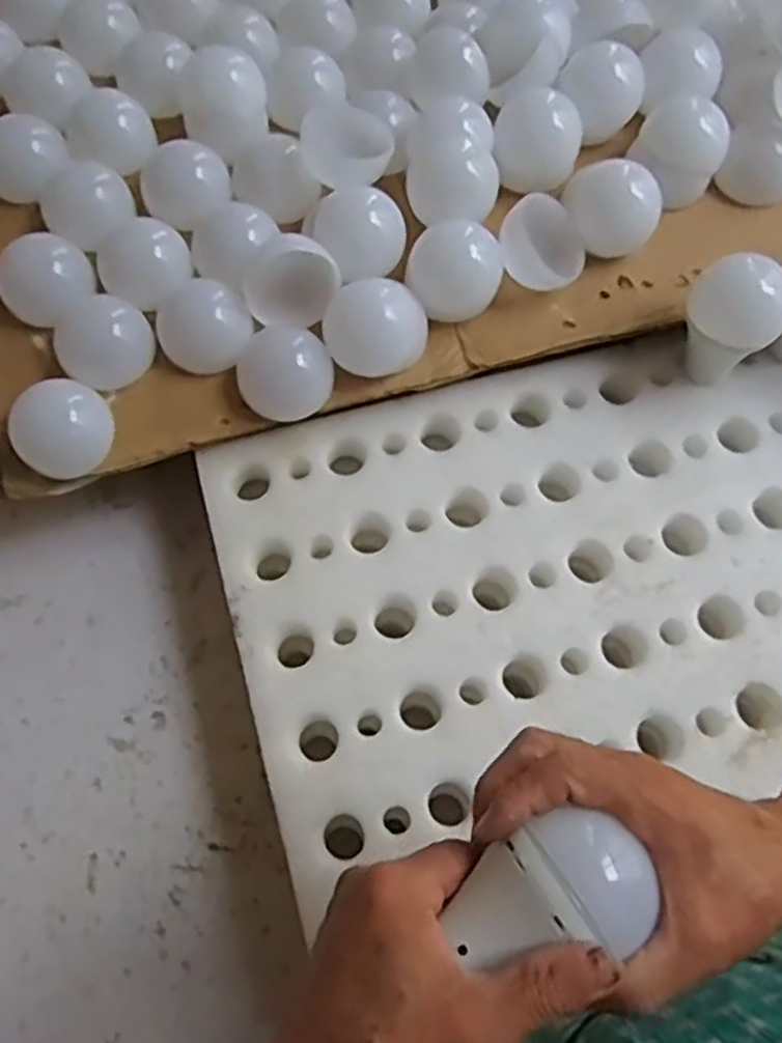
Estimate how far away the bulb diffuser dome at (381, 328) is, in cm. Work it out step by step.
Endpoints: (321, 328), (428, 328)
Physical size ≈ 7.3 cm
Size in pixels = 428 - 321 = 107 px
Focal length ≈ 820 px
Depth = focal length · physical size / size in pixels = 820 · 7.3 / 107 = 55.9 cm
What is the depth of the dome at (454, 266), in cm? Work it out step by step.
Endpoints: (454, 220), (454, 323)
Physical size ≈ 7.4 cm
Size in pixels = 323 - 220 = 103 px
Depth = focal length · physical size / size in pixels = 820 · 7.4 / 103 = 58.9 cm
